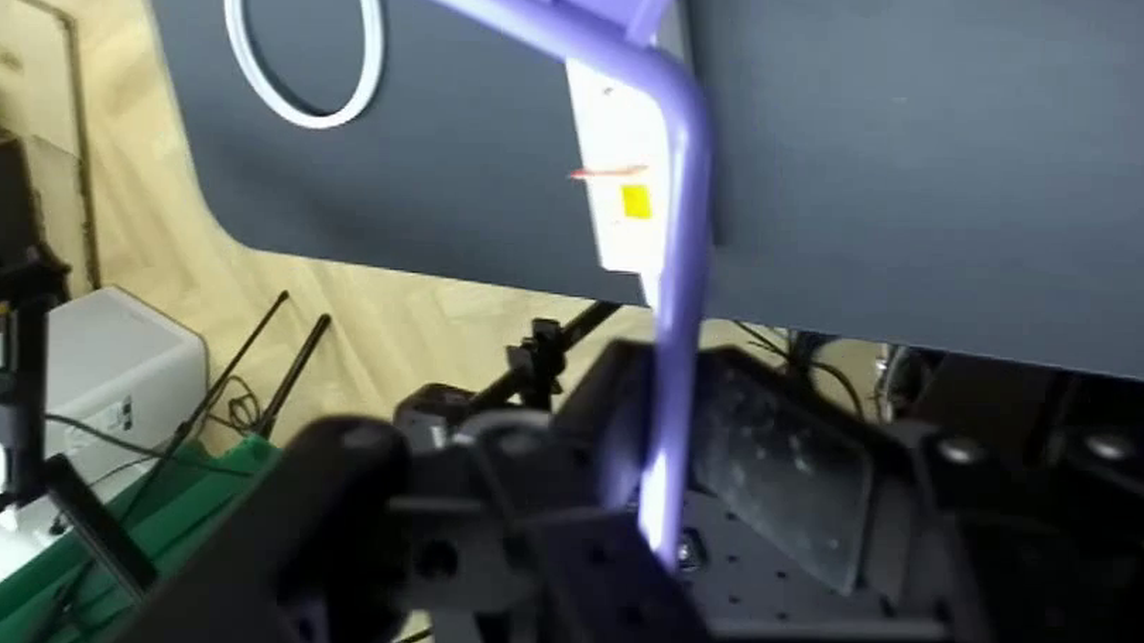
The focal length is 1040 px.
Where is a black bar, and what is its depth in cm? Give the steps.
Pixel: (283, 393)
Edges: (259, 434), (329, 316)
Size in pixels = sqrt((329 - 259)**2 + (434 - 316)**2) = 137 px
Actual size ~ 27.6 cm
Distance = focal length * actual size / size in pixels = 1040 * 27.6 / 137 = 209.5 cm
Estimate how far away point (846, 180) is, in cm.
51.4
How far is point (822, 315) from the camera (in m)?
0.553
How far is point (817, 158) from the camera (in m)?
0.519
